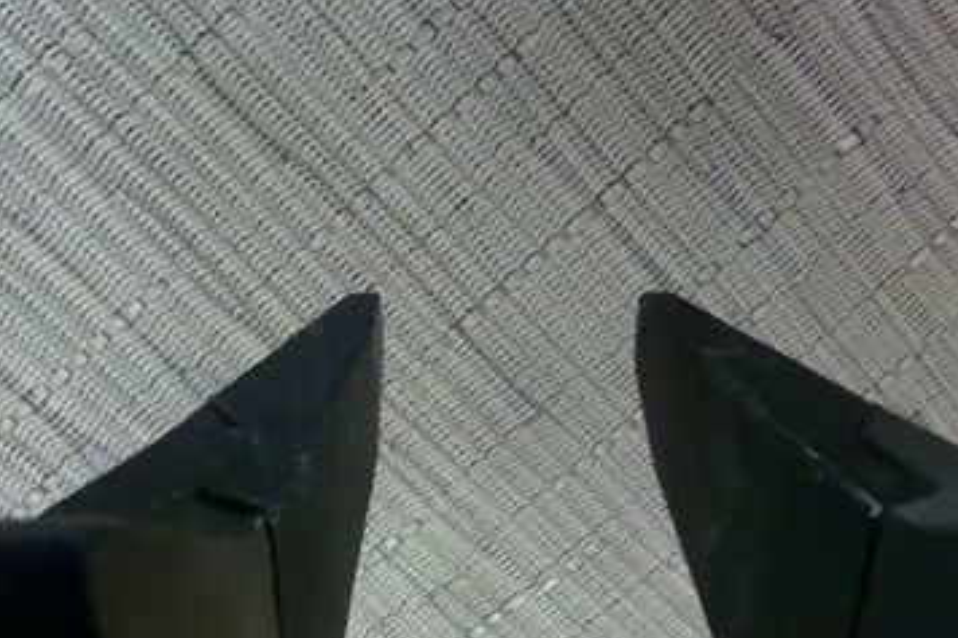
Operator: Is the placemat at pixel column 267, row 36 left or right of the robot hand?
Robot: Left.
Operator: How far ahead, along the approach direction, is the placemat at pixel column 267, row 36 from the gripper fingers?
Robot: 1.1 in.
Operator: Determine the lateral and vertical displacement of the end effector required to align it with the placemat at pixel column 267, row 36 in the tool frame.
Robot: Left 1.4 in, up 1.3 in.
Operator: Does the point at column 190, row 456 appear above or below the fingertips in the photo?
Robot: Below.
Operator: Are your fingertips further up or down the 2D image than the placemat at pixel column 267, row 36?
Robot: Down.
